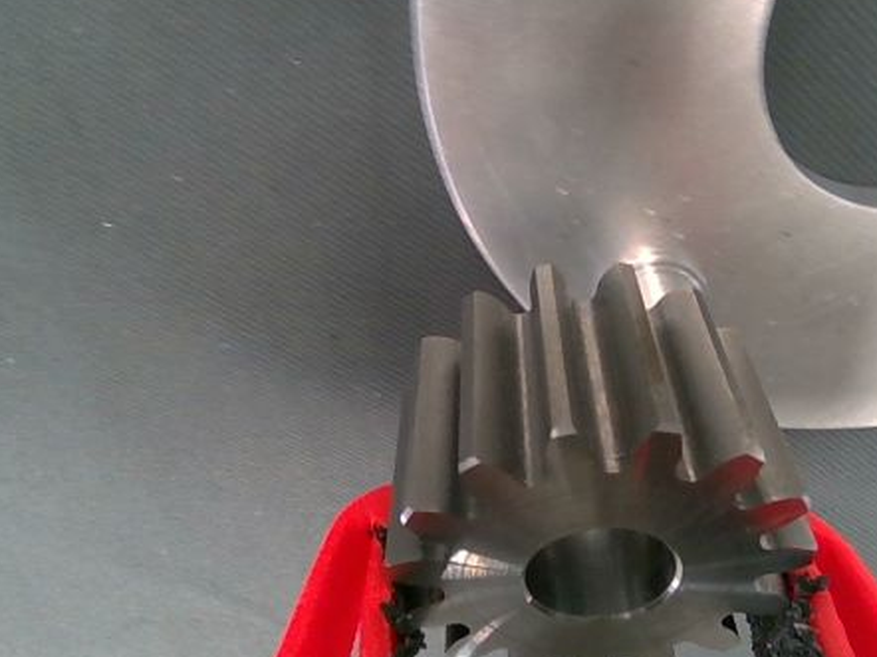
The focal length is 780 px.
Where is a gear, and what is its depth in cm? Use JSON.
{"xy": [600, 501], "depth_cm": 7.0}
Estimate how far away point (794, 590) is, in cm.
7.7
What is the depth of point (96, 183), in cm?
11.0
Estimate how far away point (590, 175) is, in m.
0.105
